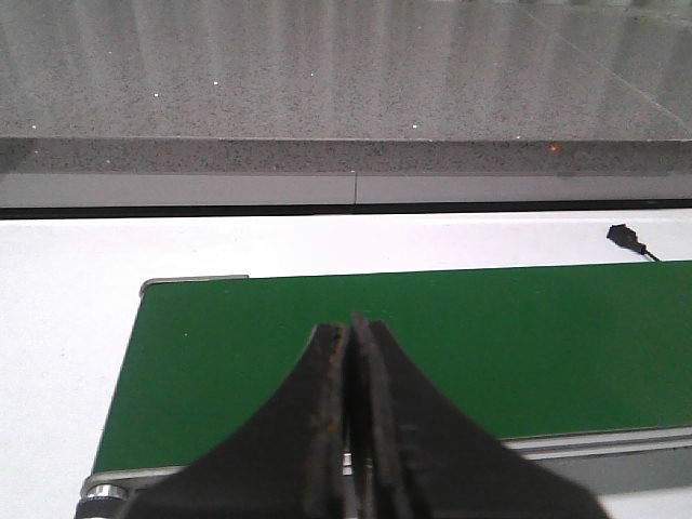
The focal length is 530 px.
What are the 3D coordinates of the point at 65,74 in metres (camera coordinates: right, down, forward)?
(-0.350, -0.201, 0.665)

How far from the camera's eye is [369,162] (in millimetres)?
572

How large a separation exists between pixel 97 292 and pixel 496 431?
0.366 meters

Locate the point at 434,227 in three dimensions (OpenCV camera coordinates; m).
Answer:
(0.098, -0.009, 0.597)

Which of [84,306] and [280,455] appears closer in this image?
[280,455]

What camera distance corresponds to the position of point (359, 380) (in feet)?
0.360

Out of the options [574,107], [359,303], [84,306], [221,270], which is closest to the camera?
[359,303]

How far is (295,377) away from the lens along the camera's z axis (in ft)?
0.304

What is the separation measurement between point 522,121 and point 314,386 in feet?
1.897

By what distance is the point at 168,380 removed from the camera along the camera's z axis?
1.079ft

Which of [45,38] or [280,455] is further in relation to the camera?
[45,38]

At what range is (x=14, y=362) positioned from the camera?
1.372ft

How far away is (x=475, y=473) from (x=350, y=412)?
0.171 feet

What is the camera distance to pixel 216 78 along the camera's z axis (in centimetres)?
67.7

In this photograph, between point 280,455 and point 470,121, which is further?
point 470,121

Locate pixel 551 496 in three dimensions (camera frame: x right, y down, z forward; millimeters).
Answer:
(22, 28, 57)

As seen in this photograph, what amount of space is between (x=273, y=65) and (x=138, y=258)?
1.120 ft

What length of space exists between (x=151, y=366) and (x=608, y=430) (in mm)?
279

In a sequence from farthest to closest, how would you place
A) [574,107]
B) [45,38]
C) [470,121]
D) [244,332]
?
[45,38]
[574,107]
[470,121]
[244,332]

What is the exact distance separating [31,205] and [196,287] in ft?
0.986

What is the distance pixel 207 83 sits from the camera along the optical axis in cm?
66.2

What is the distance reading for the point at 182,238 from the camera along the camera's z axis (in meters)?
0.561

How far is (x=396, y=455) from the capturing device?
6.8 centimetres
